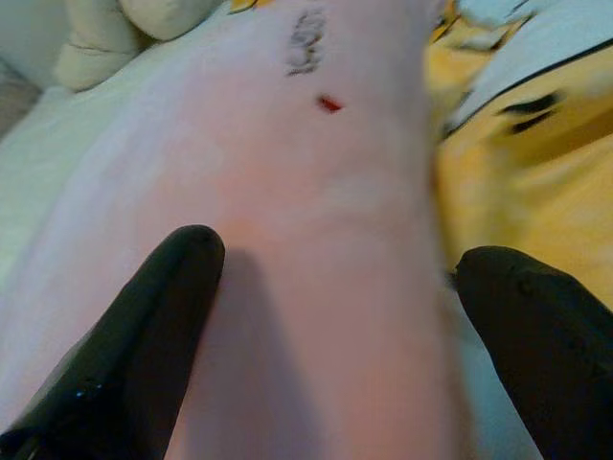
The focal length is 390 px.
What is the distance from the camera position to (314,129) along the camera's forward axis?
0.132 m

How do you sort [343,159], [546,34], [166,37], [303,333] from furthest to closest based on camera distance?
[166,37]
[546,34]
[343,159]
[303,333]

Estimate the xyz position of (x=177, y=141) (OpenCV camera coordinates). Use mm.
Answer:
(-48, -32, 143)

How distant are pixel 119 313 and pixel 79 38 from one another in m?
1.190

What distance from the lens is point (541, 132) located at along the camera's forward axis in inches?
5.97

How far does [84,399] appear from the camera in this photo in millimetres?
55

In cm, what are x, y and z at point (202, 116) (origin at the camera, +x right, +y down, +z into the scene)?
(-3.9, -4.2, 14.5)

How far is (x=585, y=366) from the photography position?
0.061 metres

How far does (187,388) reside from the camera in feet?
0.262

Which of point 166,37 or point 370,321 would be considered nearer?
point 370,321

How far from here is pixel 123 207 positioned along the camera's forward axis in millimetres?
138

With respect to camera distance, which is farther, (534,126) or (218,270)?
(534,126)

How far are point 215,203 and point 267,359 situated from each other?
5.3 centimetres

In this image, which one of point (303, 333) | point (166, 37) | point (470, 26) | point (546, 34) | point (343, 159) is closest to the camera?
point (303, 333)

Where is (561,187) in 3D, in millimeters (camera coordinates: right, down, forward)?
(97, -16, 146)

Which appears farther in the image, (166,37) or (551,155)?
(166,37)

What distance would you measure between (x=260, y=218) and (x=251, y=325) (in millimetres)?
31

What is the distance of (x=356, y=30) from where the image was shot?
176 mm

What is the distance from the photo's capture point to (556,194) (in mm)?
146

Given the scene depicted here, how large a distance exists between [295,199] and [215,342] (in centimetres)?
4.5

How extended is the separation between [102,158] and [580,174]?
19.3 centimetres

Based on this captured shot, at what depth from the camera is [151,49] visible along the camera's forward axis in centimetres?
101.2

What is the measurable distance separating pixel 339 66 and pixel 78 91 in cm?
112.9
